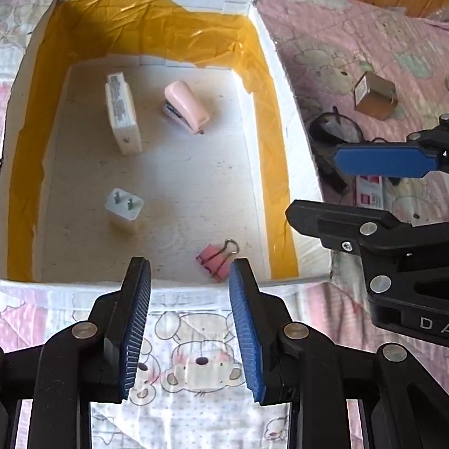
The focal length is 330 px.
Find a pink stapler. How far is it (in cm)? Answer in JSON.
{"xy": [183, 107], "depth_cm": 35.4}
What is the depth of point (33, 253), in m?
0.27
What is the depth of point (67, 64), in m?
0.38
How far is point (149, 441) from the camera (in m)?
0.23
